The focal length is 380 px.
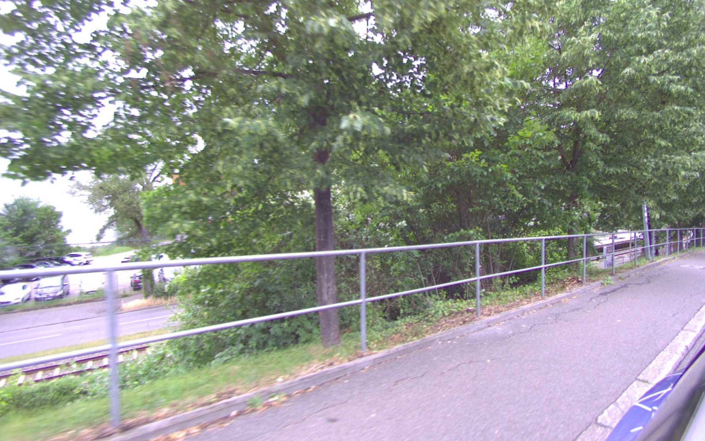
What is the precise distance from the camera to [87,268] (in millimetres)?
2034

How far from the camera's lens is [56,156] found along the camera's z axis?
351cm

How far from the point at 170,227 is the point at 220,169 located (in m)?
0.72

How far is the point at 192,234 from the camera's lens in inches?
142

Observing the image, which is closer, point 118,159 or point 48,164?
point 48,164

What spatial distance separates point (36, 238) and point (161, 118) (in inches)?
2268

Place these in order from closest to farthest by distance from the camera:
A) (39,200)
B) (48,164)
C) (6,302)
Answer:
(48,164) → (6,302) → (39,200)

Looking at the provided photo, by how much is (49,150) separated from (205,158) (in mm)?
1440

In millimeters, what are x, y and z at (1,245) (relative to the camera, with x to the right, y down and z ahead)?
(-37027, 2558, 38845)

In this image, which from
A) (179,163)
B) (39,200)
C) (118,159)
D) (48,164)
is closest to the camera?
(48,164)

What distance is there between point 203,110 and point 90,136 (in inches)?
44.1

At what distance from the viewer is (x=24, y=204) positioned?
150 ft

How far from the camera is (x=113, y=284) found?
122 ft

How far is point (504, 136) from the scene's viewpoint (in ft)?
25.6

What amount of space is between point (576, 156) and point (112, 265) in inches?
394

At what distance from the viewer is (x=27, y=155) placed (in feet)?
11.2

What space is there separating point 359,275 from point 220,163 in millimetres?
4921

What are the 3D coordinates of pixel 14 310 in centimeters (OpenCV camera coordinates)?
(-2537, 654, 2778)

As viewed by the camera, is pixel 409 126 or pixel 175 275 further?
pixel 175 275

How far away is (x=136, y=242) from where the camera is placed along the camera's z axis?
33.2 metres

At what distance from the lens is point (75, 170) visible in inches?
151

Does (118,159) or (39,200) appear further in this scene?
(39,200)

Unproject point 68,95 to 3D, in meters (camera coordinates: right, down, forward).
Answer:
(-2.74, -1.16, 3.56)
